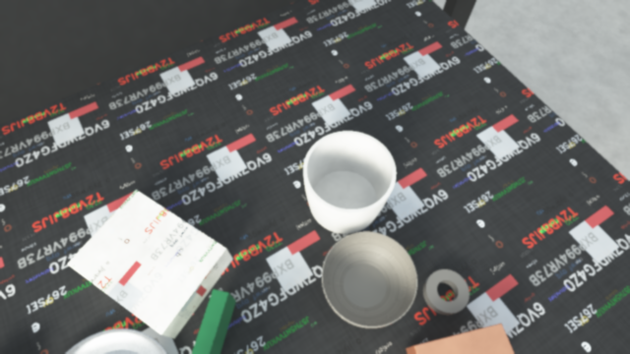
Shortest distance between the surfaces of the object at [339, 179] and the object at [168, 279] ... 14.3 cm
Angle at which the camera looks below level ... 63°
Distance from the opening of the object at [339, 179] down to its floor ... 10.8 cm
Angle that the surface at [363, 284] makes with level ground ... 0°
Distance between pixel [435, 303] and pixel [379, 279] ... 8.8 cm
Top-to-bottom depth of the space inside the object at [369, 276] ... 5.5 cm
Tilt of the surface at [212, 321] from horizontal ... 0°
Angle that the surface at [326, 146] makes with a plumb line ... 3°
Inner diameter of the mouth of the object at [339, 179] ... 12.7 cm
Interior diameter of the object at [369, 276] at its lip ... 13.4 cm
